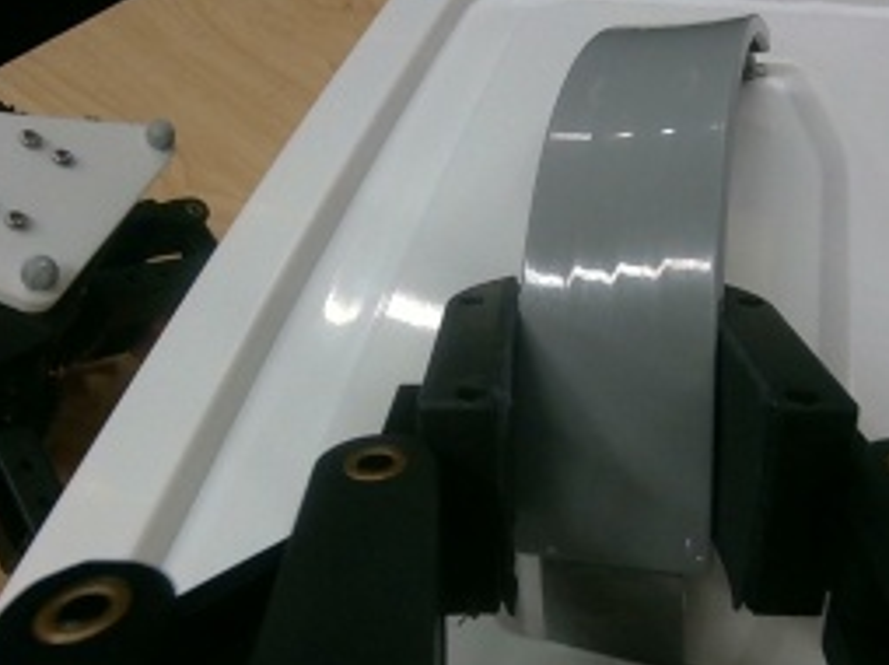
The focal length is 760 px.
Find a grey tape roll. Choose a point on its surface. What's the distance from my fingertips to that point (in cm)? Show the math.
Where the fingertips would meet: at (587, 355), depth ≈ 11.2 cm
Grey tape roll: at (624, 274), depth ≈ 9.4 cm
Forward = object depth - fingertip depth = 9.4 - 11.2 = -1.8 cm
Right of the fingertips ≈ 0.3 cm
Down from the fingertips ≈ -1.1 cm
Straight-line distance = √(forward² + right² + down²) = √((-1.8)² + 0.3² + (-1.1)²) = 2.1 cm
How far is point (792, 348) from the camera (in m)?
0.08
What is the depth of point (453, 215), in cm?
17.2
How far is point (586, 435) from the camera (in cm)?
9.2
